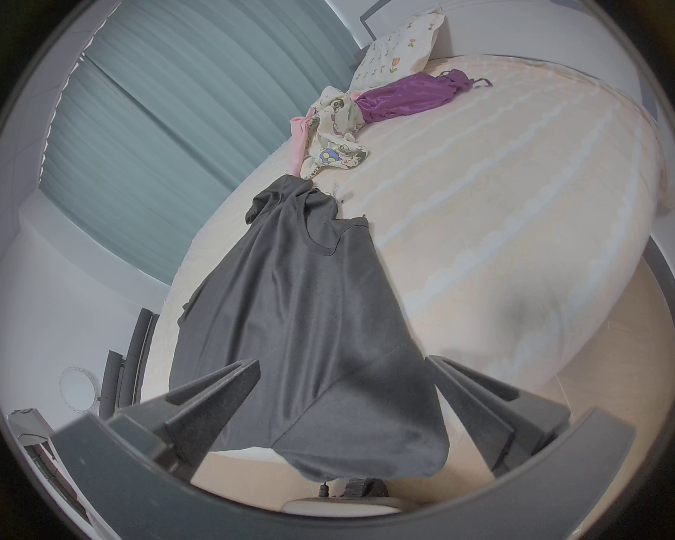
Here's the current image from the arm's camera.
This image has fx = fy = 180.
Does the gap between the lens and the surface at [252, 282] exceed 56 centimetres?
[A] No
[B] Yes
[A] No
